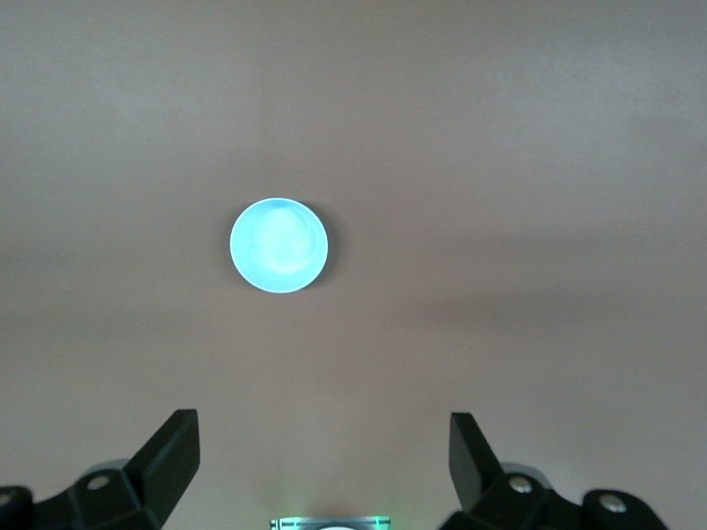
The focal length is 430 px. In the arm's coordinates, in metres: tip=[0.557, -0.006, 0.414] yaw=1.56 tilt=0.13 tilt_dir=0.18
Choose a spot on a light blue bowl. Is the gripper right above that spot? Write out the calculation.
Light blue bowl: pixel (278, 236)
Where the gripper would land: (337, 236)
Error right in the picture ≈ -0.077 m
Error up in the picture ≈ 0.001 m
Picture right, in the arm's axes = (cos(yaw), sin(yaw)) = (cos(1.56), sin(1.56)) = (0.011, 1.000)
Picture up, in the arm's axes = (-sin(yaw), cos(yaw)) = (-1.000, 0.011)
Move = error right * picture right + error up * picture up = -0.077 * (0.011, 1.000) + 0.001 * (-1.000, 0.011) = (-0.002, -0.077) m
Target = tip + move = (0.557, -0.006) + (-0.002, -0.077) = (0.555, -0.083) m
Length of the move = sqrt((-0.002)^2 + (-0.077)^2) = 0.077 m
Lined up (within 0.02 m)? 0.077 >= 0.02, so no
